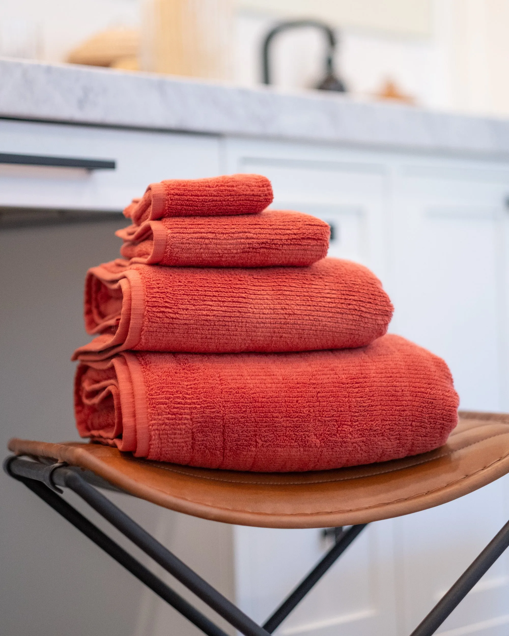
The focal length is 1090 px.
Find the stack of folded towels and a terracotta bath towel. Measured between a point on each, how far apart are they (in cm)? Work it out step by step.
Stack of folded towels: at (249, 343), depth ~ 104.0 cm
Terracotta bath towel: at (269, 405), depth ~ 101.6 cm
Difference in the image plane ~ 6.1 cm
Depth difference = 104.0 - 101.6 = 2.4 cm
Total distance = sqrt(difference in the image plane**2 + depth difference**2) = sqrt(6.1**2 + 2.4**2) = 6.6 cm
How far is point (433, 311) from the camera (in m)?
1.494
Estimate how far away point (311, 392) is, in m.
1.032
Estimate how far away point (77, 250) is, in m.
1.447
